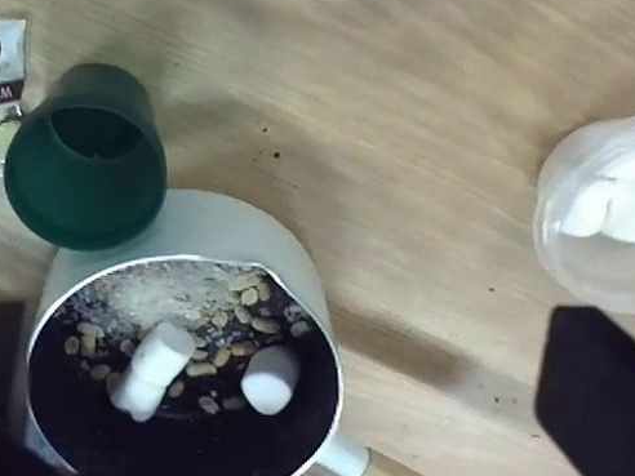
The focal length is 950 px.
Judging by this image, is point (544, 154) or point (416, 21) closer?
point (416, 21)

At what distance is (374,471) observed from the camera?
53.2 cm

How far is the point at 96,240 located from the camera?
1.444 ft

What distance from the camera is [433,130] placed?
52.0 cm

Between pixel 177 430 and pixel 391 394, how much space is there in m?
0.133

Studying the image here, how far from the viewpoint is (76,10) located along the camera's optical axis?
0.462 m

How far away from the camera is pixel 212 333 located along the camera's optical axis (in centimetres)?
56.2

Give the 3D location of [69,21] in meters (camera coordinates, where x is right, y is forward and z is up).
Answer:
(-0.124, 0.463, 0.110)

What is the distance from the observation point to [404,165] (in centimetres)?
52.8

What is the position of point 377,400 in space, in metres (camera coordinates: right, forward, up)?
(0.035, 0.605, -0.100)

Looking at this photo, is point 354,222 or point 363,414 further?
point 363,414

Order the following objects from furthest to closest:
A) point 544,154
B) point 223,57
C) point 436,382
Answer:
point 436,382 → point 544,154 → point 223,57

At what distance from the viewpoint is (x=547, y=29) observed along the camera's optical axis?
50.2cm

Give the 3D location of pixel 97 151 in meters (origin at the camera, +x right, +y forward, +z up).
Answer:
(-0.116, 0.493, 0.046)

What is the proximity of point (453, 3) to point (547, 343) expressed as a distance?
0.344 m

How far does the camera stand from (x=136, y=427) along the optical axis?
562mm

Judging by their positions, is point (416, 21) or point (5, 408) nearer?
point (5, 408)

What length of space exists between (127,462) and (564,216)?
0.884 ft

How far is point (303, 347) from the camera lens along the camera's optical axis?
566 mm

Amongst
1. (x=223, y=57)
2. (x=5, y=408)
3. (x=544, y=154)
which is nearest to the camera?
(x=5, y=408)

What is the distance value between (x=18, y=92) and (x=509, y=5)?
24.7cm

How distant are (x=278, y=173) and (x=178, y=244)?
0.091 meters

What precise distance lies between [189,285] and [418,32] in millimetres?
185
